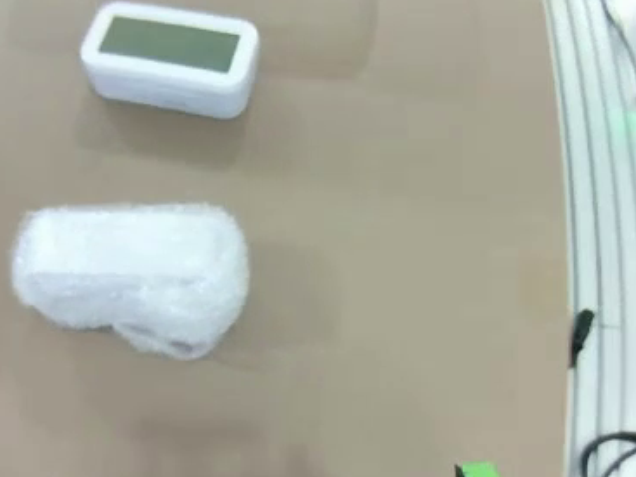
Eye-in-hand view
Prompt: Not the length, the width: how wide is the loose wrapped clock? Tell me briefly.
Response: Side to side, the width of the loose wrapped clock is about 89 millimeters.

